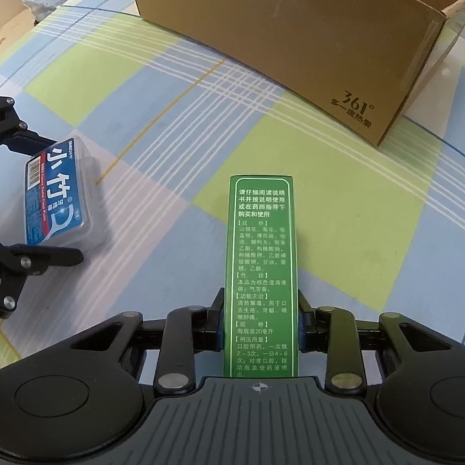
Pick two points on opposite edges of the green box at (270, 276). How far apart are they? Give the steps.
True size ≈ 2.7 cm
Edges: (225, 276), (296, 276)
Apparent size = 296 - 225 = 71 px
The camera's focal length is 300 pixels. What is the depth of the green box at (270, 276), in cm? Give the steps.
Distance from the camera = focal length · true size / apparent size = 300 · 2.7 / 71 = 11.4 cm
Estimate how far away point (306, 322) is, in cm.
10.0
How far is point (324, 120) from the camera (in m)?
0.230
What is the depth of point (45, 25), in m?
0.308
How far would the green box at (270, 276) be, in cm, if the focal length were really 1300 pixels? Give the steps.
Distance from the camera = focal length · true size / apparent size = 1300 · 2.7 / 71 = 49.4 cm
